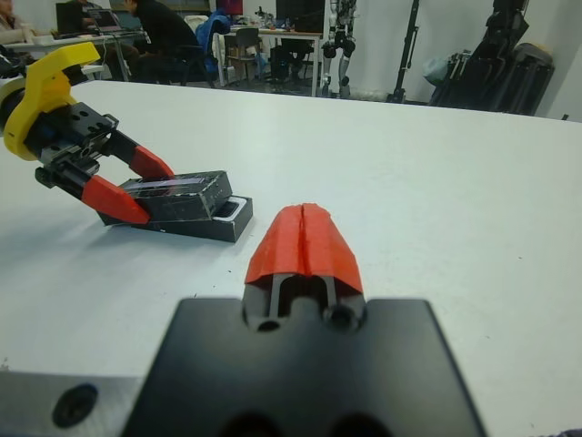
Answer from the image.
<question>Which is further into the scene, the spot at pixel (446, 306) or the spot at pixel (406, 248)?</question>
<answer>The spot at pixel (406, 248).</answer>
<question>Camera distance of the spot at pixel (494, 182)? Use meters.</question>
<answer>Approx. 0.340 m.</answer>
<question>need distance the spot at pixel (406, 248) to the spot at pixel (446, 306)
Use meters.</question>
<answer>Approx. 0.061 m.</answer>
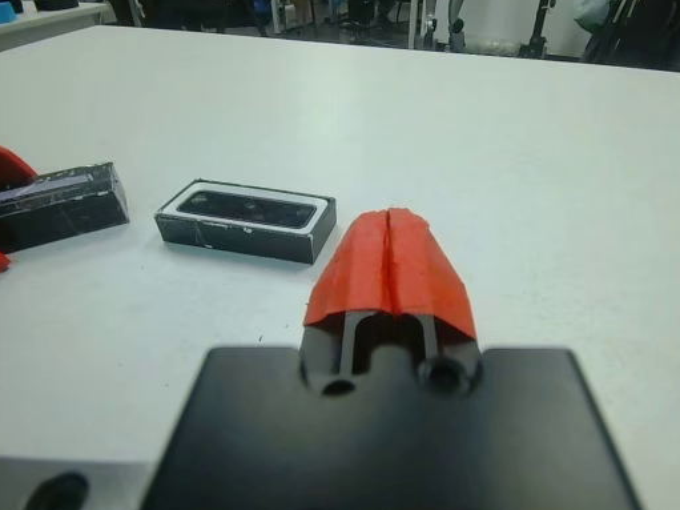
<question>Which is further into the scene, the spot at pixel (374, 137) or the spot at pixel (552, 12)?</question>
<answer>The spot at pixel (552, 12).</answer>
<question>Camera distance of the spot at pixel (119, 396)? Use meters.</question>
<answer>Approx. 0.185 m.</answer>
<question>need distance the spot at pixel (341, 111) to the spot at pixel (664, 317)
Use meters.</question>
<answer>Approx. 0.362 m.</answer>
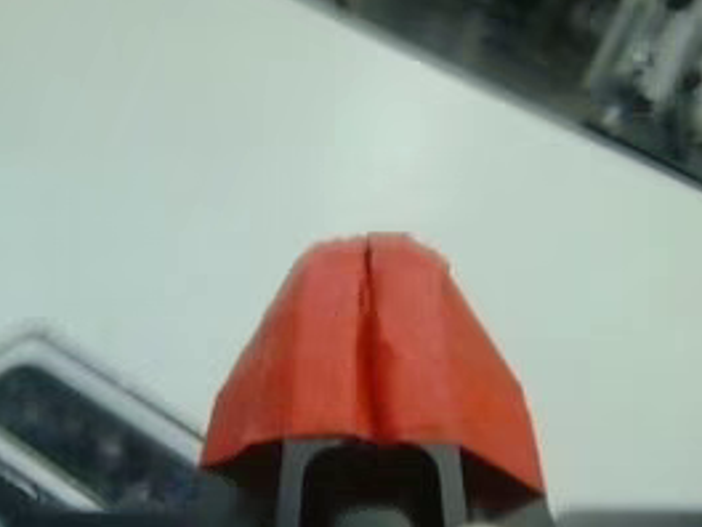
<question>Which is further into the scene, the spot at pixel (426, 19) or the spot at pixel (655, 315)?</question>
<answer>The spot at pixel (426, 19).</answer>
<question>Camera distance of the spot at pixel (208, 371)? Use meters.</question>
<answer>Approx. 0.292 m.</answer>
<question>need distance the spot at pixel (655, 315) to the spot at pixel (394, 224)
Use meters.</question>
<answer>Approx. 0.150 m.</answer>
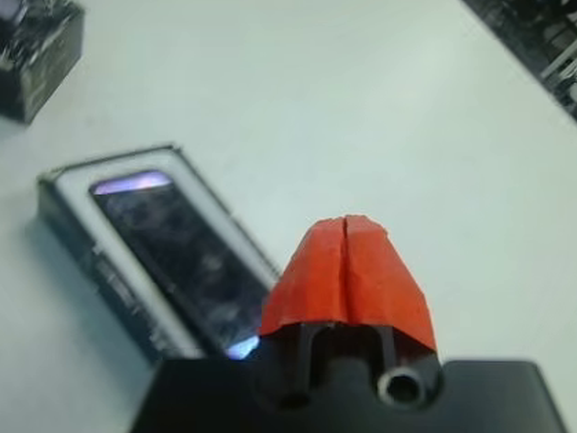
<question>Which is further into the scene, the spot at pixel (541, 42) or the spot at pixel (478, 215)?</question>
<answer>The spot at pixel (541, 42).</answer>
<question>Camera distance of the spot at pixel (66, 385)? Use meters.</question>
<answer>Approx. 0.119 m.</answer>
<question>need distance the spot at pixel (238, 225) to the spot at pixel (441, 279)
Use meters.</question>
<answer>Approx. 0.119 m.</answer>
